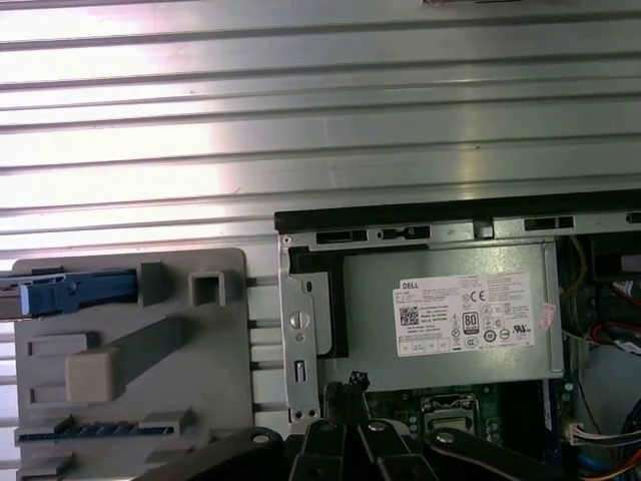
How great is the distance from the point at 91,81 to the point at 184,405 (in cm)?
32.0

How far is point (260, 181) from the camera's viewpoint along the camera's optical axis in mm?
377

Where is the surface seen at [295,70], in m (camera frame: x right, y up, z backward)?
(-0.024, 0.167, -0.377)

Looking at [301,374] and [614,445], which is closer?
[301,374]

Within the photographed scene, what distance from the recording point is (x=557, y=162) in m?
0.378

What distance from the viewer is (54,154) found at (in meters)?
0.376

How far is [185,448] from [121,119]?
31.5cm

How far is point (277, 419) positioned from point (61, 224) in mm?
277

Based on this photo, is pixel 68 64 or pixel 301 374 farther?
pixel 68 64

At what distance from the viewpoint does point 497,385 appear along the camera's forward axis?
0.359 m

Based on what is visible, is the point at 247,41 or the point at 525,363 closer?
the point at 525,363

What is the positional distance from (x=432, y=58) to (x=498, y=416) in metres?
0.340

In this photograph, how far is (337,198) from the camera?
377mm

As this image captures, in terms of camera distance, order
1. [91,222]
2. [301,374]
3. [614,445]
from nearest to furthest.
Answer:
[301,374], [614,445], [91,222]

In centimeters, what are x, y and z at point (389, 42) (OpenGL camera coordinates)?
(6.6, 19.4, -37.8)

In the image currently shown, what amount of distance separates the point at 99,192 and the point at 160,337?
0.514 feet

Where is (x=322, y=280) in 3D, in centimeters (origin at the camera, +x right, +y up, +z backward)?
(0.1, -1.8, -20.6)

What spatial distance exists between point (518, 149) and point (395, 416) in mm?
276

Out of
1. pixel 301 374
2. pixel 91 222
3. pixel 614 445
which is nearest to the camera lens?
pixel 301 374

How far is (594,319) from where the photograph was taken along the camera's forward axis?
342 millimetres

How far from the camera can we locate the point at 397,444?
0.103 meters

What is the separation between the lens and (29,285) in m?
0.219

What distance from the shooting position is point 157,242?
14.79 inches
